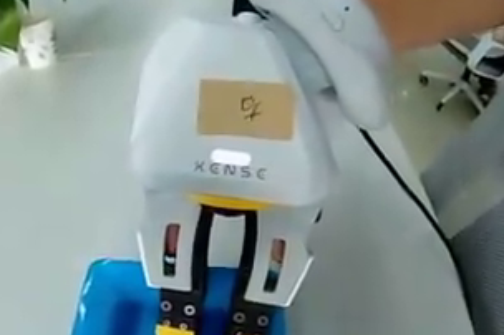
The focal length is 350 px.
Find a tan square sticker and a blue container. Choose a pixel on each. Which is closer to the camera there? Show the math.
Tan square sticker: pixel (241, 108), depth: about 8.9 cm
Blue container: pixel (116, 319), depth: about 23.1 cm
Compare the depths: 8.9 < 23.1
Closer to the camera: tan square sticker
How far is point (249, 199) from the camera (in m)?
0.096
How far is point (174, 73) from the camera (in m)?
0.096
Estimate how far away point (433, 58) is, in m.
2.299
